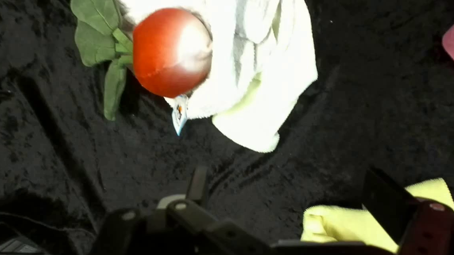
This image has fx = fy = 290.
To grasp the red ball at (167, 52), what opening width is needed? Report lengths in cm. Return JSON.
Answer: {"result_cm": 7.1}
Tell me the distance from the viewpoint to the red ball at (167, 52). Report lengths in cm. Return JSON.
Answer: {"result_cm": 25.8}
